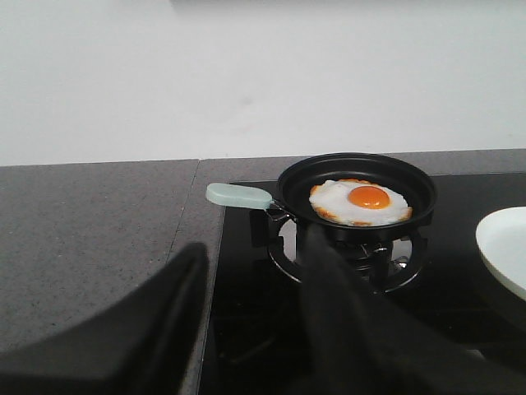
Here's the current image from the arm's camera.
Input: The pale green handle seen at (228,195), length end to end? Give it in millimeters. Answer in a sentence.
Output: The length of the pale green handle seen at (228,195) is about 63 mm.
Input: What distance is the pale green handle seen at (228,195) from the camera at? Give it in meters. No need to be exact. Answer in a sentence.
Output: The distance between the lens and the pale green handle seen at (228,195) is 0.37 m.
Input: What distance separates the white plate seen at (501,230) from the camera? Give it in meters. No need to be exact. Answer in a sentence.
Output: Looking through the camera, the white plate seen at (501,230) is about 0.48 m away.
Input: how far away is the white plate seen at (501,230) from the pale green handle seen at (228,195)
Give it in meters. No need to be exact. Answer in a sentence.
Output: The distance separating the pale green handle seen at (228,195) and the white plate seen at (501,230) is roughly 0.33 m.
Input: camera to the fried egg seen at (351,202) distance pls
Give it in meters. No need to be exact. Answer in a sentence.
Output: The camera sees the fried egg seen at (351,202) at a depth of 0.43 m.
